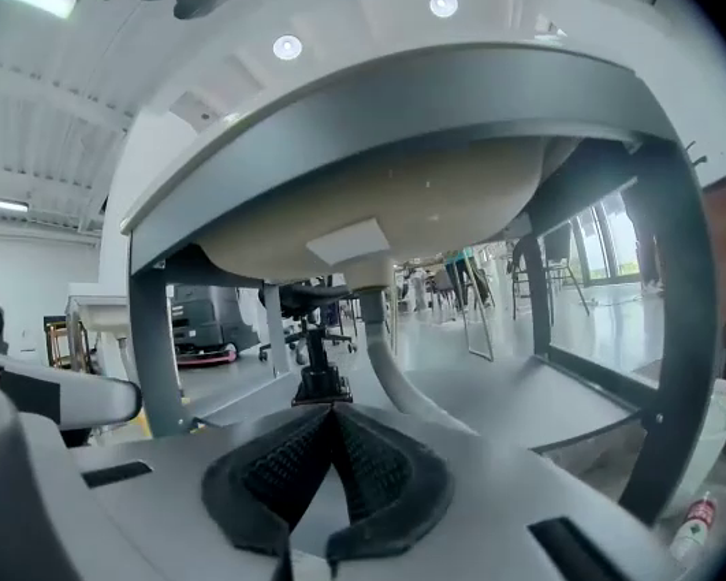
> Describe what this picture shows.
A robot's black gripper faces the underside of a cream sink on a grey metal frame, with a bright room full of chairs and other furniture behind it.
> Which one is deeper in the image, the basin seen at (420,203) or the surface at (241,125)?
the basin seen at (420,203)
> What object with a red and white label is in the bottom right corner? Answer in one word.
Bottle
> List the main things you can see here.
A sink seen from below, its grey metal frame, a drain pipe, a black gripper, an office chair, ceiling lights, windows and a bottle.
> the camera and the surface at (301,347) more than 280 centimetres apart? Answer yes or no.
no
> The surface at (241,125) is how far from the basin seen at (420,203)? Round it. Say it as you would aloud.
seventeen centimetres
